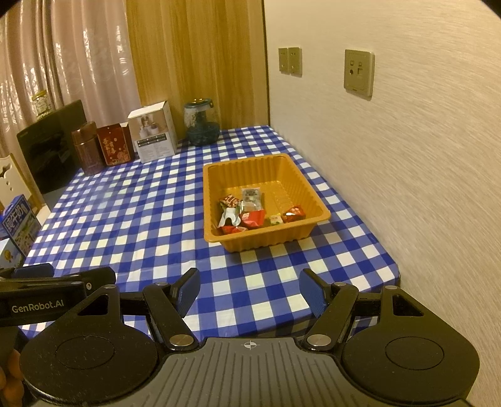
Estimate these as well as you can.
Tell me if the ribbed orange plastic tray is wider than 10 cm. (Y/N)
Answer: Y
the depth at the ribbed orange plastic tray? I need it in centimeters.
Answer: 40.2 cm
